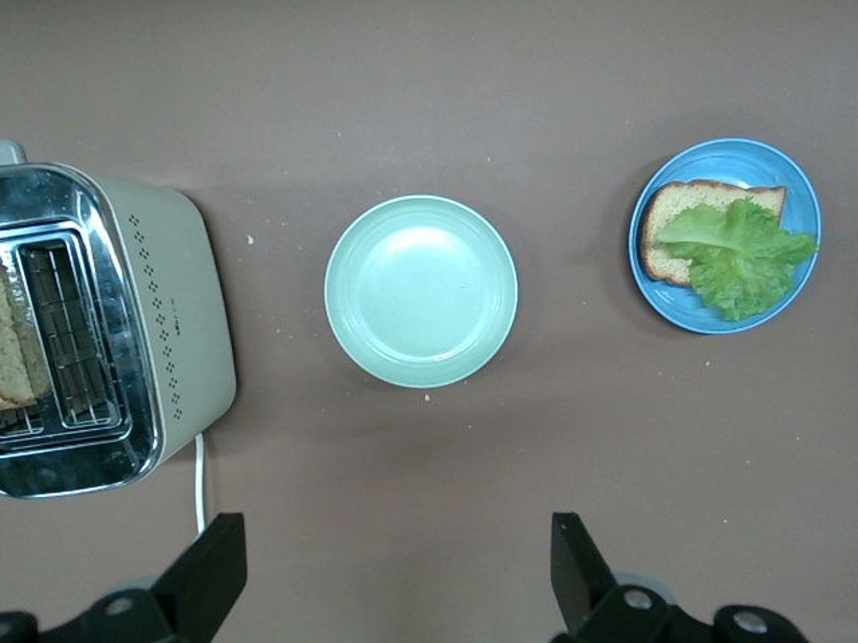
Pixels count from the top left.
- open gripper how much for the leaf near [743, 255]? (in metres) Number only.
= 0.107
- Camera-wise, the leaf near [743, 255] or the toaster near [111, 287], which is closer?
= toaster
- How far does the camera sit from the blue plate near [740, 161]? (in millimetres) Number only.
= 534
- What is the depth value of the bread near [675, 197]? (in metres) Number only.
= 0.524
